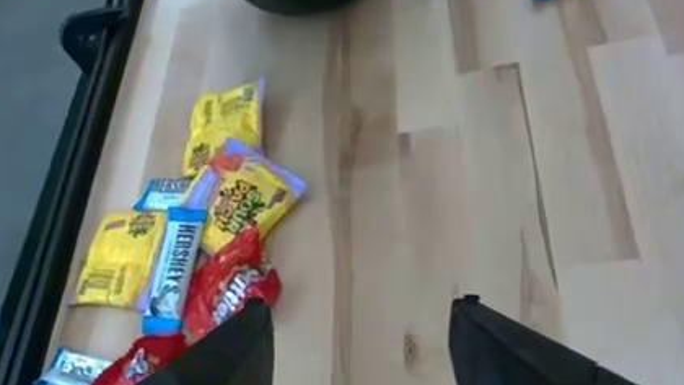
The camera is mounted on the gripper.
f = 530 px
Distance of the red candy packet seen at (236,278) from the lens? [millimetres] roughly 346 millimeters
How close are the fingertips to the yellow candy packet seen at (243,188), distance-wise? [millimetres] roughly 285 millimeters
Must the jaws be moved left so they line up with the red candy packet seen at (236,278)? Reply YES or NO. YES
